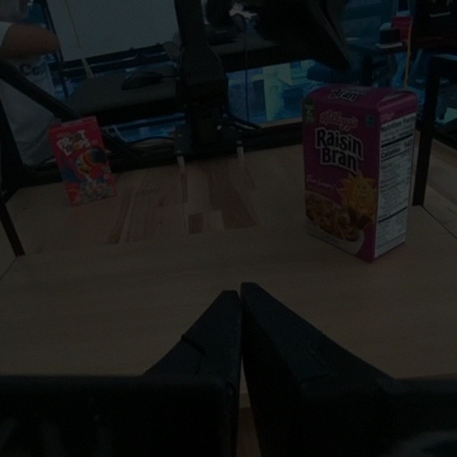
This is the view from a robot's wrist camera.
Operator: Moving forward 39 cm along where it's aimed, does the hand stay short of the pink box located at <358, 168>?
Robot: No
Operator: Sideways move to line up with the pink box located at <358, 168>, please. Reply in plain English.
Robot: The left-right offset of the pink box located at <358, 168> with respect to the end effector is 10.6 cm right.
